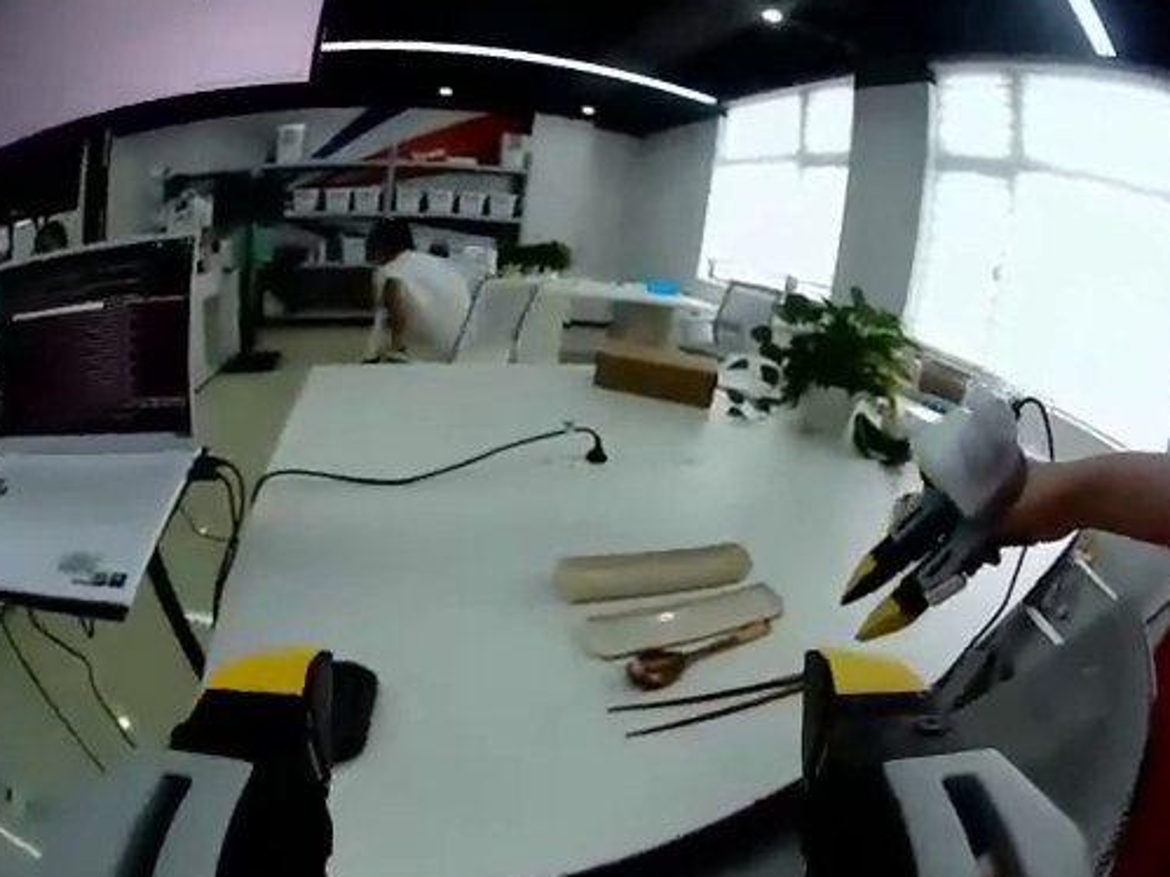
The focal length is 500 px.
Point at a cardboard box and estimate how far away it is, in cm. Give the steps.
Position in the image: (629, 366)
Endpoints: (596, 359), (716, 384)
Size in pixels = sqrt((716 - 596)^2 + (384 - 359)^2) = 123 px
Physical size ≈ 30.4 cm
Depth = focal length * physical size / size in pixels = 500 * 30.4 / 123 = 123.6 cm
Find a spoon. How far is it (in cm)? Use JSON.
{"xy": [655, 669], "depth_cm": 41.3}
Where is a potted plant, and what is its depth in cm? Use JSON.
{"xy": [842, 359], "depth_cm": 109.7}
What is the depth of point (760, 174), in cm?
397.1
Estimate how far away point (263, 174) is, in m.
4.48
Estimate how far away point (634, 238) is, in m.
6.07
